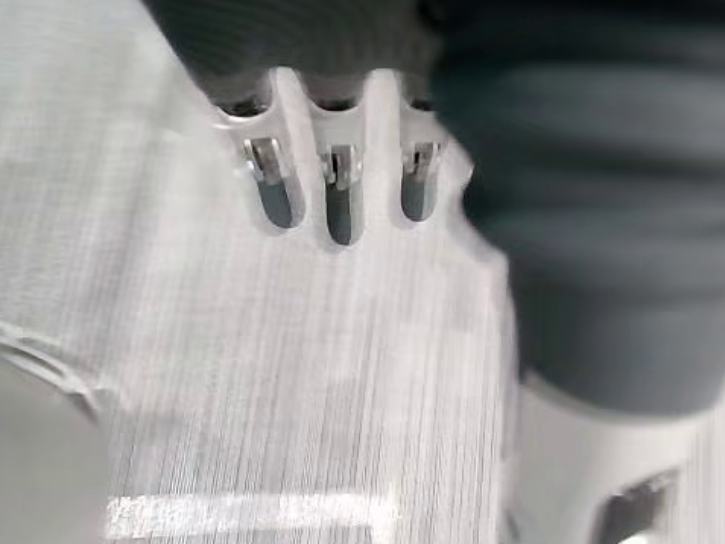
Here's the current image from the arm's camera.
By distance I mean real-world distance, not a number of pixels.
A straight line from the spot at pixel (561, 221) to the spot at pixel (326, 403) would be 19.9 in long.
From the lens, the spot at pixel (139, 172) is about 18.6 in away.
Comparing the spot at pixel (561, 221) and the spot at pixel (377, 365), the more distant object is the spot at pixel (377, 365).
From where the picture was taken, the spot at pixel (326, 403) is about 20.9 in away.
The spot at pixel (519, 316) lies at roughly 4.0 in from the camera.
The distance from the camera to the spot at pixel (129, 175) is 18.5 in.
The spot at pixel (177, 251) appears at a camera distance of 18.9 in.
